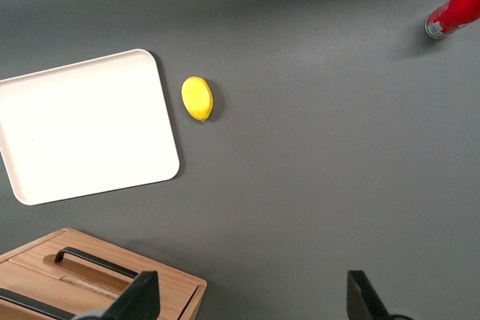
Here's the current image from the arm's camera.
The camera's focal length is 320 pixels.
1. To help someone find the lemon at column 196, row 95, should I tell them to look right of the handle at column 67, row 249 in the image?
yes
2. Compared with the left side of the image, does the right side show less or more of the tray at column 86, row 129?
less
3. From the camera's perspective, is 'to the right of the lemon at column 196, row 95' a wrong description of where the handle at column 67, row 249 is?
yes
